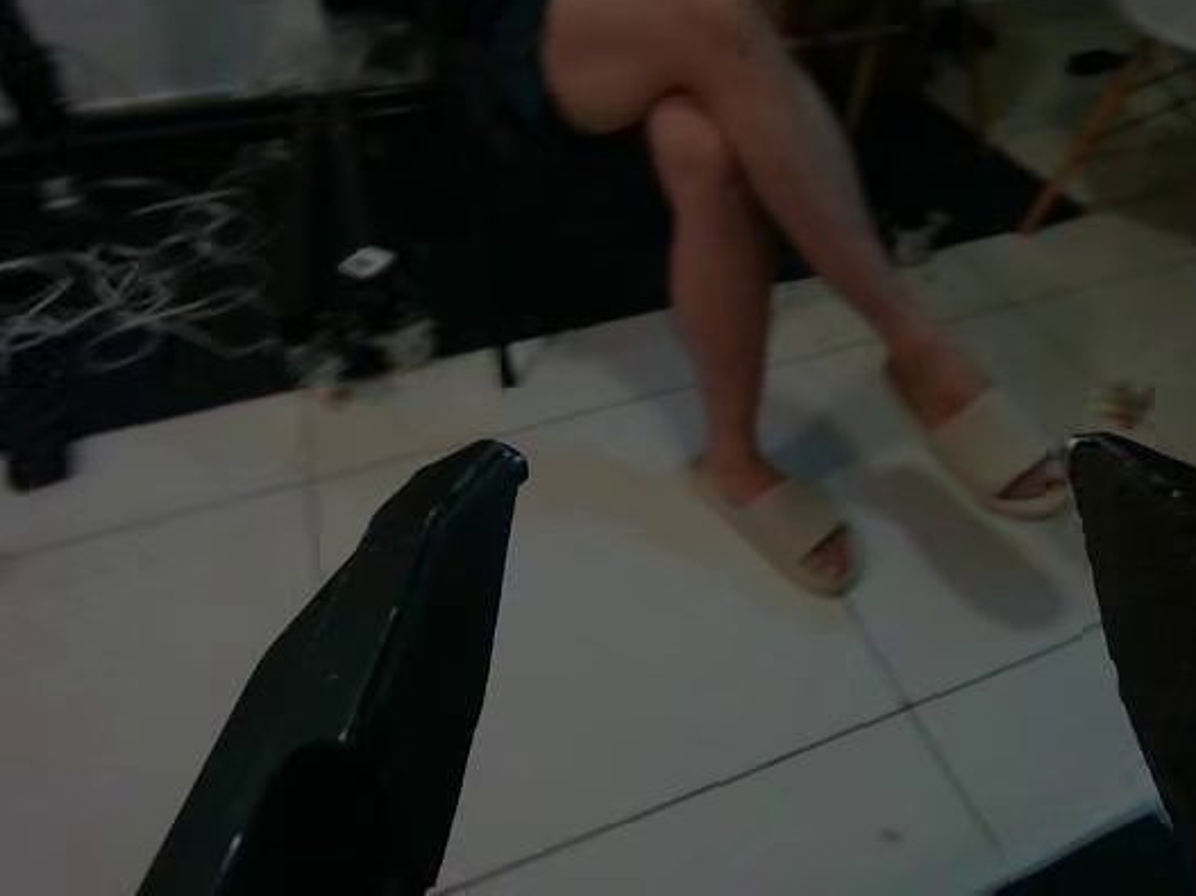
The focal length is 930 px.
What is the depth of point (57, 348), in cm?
127.3
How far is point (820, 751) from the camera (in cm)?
89.8
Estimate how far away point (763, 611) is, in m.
1.02
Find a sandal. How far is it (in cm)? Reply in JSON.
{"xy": [793, 520], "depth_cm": 104.6}
